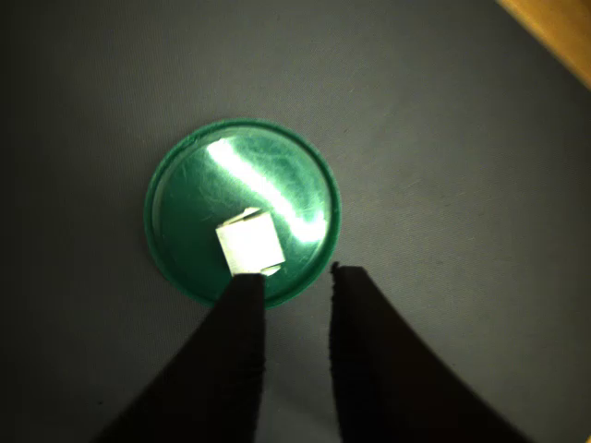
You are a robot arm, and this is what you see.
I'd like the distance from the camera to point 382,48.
~21.3 centimetres.
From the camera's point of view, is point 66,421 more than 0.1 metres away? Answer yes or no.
Yes.
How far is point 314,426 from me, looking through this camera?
~23.6 centimetres.
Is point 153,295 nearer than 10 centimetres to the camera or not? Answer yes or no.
No.
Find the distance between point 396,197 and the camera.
~22.4 centimetres.
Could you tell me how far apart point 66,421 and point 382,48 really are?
~18.7 centimetres.
